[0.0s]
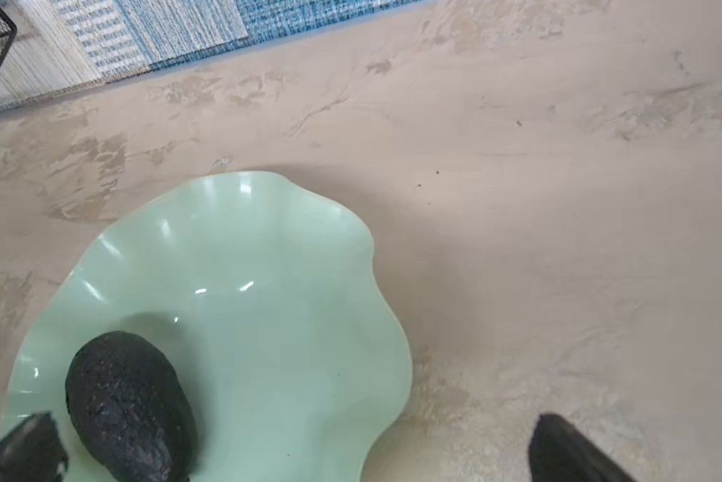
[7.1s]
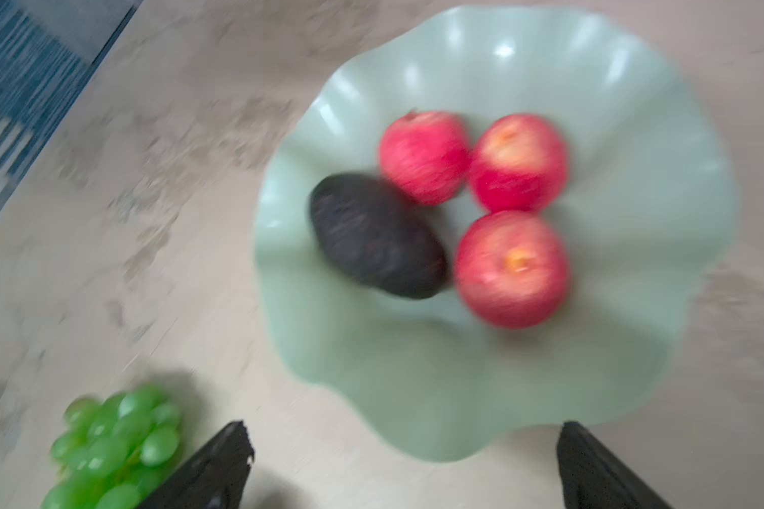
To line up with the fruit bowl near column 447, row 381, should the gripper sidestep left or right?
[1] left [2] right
[2] right
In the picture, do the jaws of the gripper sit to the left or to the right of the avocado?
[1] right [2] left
[1] right
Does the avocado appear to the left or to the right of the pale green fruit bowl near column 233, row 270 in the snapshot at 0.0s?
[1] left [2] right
[1] left
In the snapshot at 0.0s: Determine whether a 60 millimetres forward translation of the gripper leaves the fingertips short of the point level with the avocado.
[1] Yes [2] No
[1] Yes
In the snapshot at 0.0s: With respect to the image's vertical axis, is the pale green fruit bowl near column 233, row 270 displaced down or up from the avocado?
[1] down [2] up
[2] up
